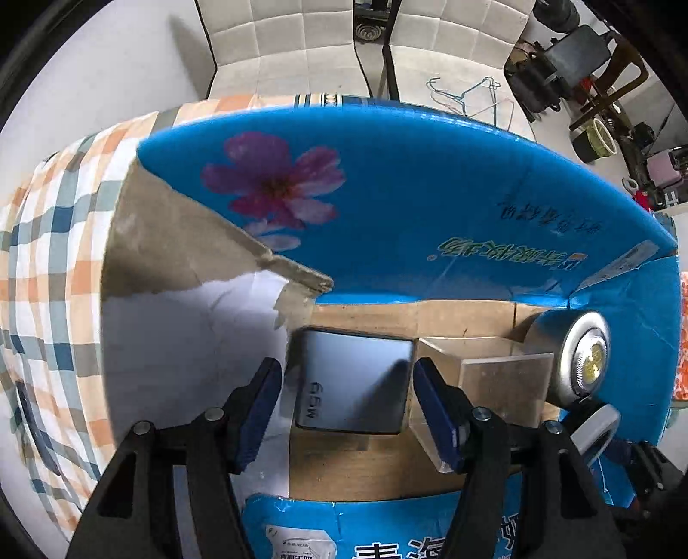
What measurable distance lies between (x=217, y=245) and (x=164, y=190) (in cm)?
3.3

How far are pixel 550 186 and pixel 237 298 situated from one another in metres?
0.14

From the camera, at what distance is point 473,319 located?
0.17 metres

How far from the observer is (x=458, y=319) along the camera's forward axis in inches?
6.48

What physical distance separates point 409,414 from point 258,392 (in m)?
0.12

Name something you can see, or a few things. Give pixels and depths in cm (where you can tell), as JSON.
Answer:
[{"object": "clear plastic box", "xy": [495, 379]}, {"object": "blue carton", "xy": [430, 207], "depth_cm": 8.9}]

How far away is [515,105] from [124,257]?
92.1 cm

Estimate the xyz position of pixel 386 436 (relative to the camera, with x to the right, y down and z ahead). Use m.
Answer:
(0.028, 0.098, 0.159)

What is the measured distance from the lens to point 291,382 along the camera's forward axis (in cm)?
14.8

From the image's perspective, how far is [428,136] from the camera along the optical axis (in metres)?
0.06

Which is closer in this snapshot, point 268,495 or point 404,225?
point 404,225

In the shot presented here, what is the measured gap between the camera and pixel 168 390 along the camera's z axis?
8.0 centimetres

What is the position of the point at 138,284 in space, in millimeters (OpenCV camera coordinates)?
(-69, -3, 68)

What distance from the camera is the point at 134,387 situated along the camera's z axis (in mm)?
64

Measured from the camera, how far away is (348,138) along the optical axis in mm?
63

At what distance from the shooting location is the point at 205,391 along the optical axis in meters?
0.10

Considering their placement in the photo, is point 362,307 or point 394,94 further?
point 394,94

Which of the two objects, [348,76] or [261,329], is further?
[348,76]
